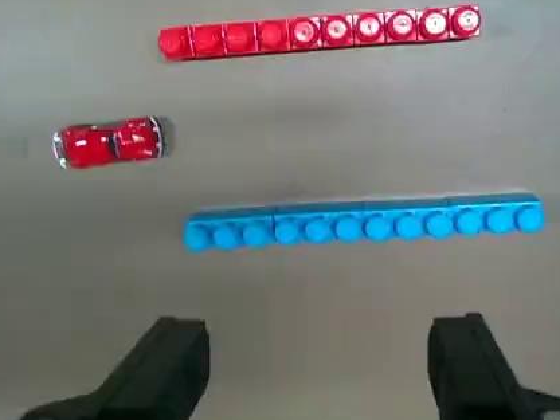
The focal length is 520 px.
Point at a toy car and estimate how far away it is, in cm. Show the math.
Location: (79, 145)
Opposite edges: (54, 150), (162, 135)
Size in the image = sqrt((162 - 54)**2 + (150 - 135)**2) = 109 px
Actual size ~ 12.0 cm
Distance from the camera = focal length * actual size / size in the image = 520 * 12.0 / 109 = 57.2 cm
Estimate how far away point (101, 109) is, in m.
0.561
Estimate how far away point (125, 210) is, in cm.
58.4
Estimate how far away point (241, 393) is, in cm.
63.1
